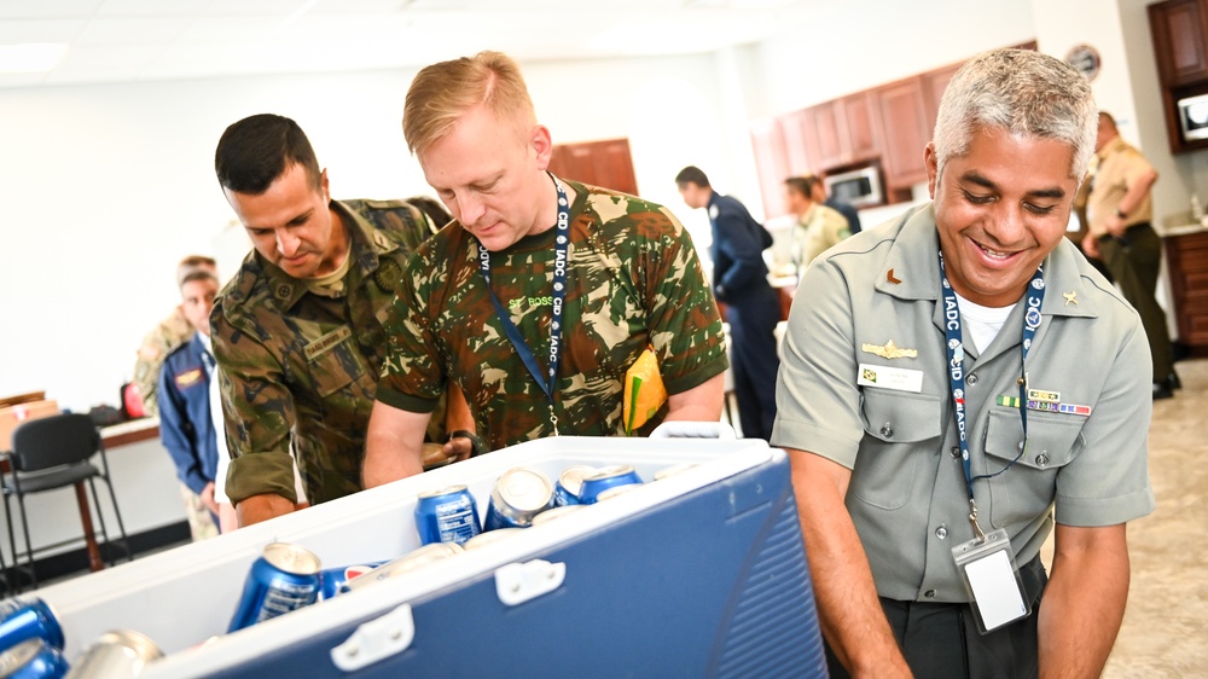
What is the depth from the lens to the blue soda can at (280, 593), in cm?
85.9
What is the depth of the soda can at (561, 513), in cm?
94.4
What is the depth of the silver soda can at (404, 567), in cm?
89.8
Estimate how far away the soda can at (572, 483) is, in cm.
103.1
